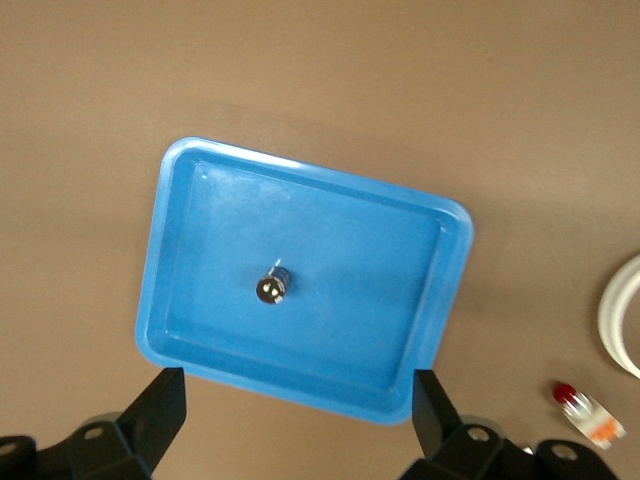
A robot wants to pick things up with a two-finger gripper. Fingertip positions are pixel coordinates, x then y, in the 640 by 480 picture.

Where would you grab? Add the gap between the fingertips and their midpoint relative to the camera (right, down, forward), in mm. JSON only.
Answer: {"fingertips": [[255, 270], [294, 295]], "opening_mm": 51, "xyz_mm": [-52, 42, 420]}

